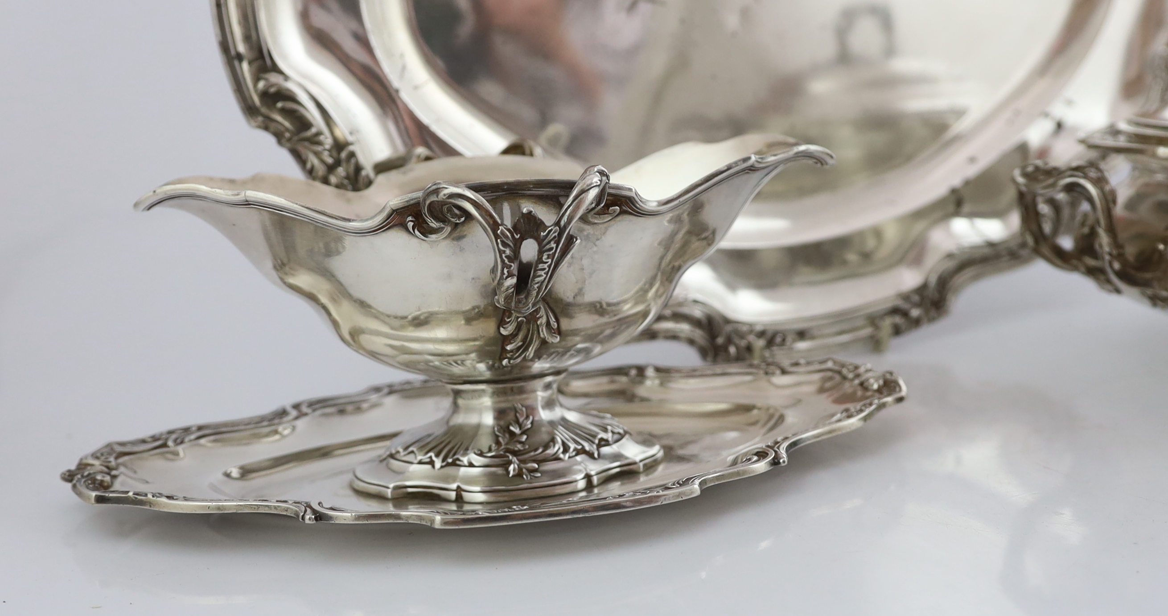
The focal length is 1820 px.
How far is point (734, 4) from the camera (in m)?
0.685
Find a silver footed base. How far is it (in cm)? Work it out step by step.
Pixel: (506, 449)
Edges: (354, 470), (660, 447)
Span in the image = sqrt((660 - 354)^2 + (470 - 447)^2) = 307 px
Actual span: about 8.5 cm
Distance from the camera = focal length * actual span / span in the image = 1820 * 8.5 / 307 = 50.4 cm
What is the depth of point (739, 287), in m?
0.679
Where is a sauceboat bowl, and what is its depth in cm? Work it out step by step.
Pixel: (493, 290)
Edges: (138, 206), (829, 159)
Span in the image = sqrt((829 - 138)^2 + (206 - 159)^2) = 693 px
Actual span: about 18.6 cm
Distance from the camera = focal length * actual span / span in the image = 1820 * 18.6 / 693 = 48.8 cm
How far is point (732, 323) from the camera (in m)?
0.667
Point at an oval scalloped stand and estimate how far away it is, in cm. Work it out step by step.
Pixel: (366, 419)
Edges: (62, 477), (903, 395)
Span in the image = sqrt((903 - 62)^2 + (477 - 395)^2) = 845 px
Actual span: about 25.4 cm
Distance from the camera = focal length * actual span / span in the image = 1820 * 25.4 / 845 = 54.7 cm
